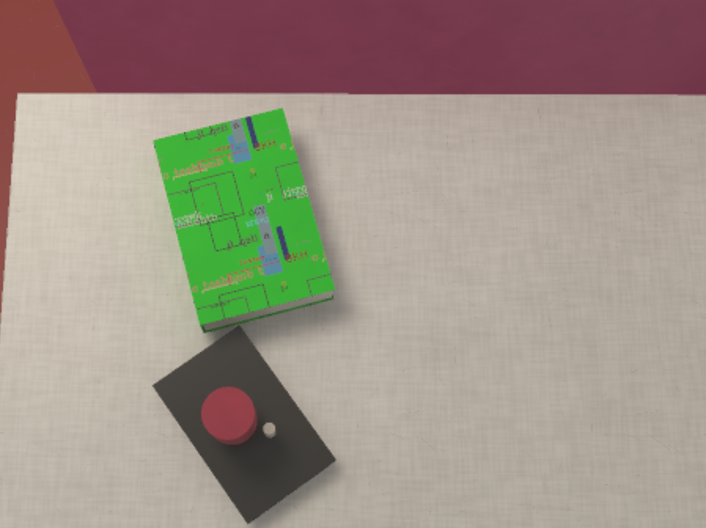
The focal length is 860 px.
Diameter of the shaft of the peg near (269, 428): 1.0 centimetres
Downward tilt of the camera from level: 73 degrees
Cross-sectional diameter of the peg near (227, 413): 4.5 centimetres
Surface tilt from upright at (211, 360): 90 degrees
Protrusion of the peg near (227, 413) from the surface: 5.0 centimetres
